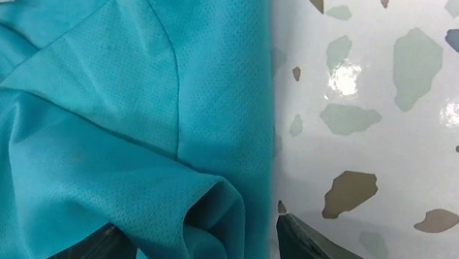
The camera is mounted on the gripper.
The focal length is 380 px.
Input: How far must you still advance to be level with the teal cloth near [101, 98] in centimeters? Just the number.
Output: 5.3
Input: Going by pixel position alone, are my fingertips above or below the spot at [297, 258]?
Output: above
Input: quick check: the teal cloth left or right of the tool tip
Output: left
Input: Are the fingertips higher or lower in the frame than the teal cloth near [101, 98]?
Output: lower
